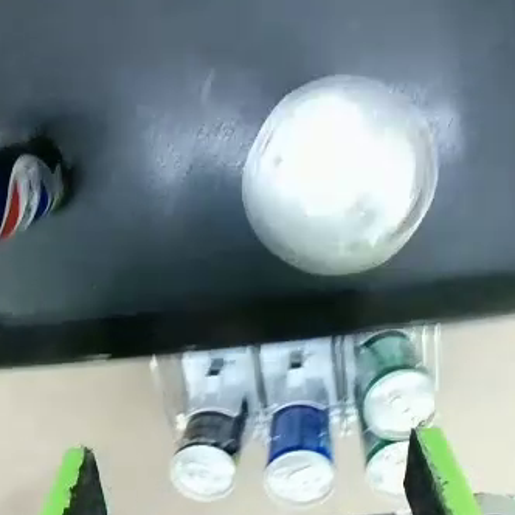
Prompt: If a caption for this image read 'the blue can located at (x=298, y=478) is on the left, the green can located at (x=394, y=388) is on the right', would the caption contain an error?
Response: no

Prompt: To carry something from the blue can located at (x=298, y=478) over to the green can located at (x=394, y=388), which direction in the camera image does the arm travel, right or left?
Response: right

